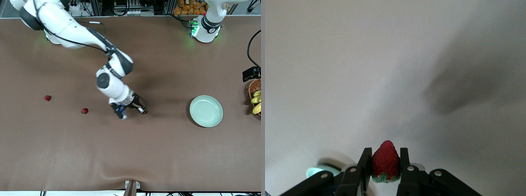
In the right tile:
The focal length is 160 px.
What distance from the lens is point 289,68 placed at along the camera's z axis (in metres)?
0.285

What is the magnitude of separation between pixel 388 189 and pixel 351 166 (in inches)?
9.23

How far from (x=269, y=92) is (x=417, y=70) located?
0.352 metres

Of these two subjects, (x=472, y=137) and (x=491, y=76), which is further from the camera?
(x=472, y=137)

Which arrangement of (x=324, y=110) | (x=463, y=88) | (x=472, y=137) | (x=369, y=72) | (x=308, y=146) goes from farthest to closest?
(x=308, y=146), (x=324, y=110), (x=369, y=72), (x=472, y=137), (x=463, y=88)

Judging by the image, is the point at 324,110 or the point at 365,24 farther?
the point at 324,110

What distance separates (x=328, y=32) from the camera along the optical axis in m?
0.216

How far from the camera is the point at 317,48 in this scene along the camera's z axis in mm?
238

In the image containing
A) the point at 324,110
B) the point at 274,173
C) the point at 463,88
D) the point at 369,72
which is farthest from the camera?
the point at 274,173

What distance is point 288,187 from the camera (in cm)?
58.7

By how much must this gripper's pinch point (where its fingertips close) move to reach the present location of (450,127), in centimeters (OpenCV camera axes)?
(8.0, -2.3, 3.6)

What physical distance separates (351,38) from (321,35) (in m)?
0.053

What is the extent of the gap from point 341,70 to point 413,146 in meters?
0.158

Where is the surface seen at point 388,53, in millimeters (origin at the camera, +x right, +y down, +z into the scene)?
(-9, -55, 193)

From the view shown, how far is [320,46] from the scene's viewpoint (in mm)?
234

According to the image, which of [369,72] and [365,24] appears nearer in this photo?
[365,24]

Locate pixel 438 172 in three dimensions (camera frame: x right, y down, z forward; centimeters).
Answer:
(2.9, 5.1, 10.9)

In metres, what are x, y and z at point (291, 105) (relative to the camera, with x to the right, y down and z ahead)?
(-0.225, 0.015, 0.336)

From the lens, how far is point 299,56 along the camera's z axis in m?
0.263

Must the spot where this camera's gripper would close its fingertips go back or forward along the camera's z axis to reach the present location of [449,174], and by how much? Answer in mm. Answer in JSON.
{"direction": "back", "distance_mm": 57}

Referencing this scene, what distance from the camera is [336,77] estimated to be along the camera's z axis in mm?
247

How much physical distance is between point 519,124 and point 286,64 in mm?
364

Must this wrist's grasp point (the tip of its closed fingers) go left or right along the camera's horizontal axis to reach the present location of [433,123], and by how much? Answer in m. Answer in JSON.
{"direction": "right", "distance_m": 0.059}

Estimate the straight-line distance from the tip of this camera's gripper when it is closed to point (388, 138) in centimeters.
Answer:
9.2

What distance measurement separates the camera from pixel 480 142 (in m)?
0.193

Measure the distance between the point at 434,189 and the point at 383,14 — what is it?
174 mm

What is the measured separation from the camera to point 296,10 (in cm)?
22.4
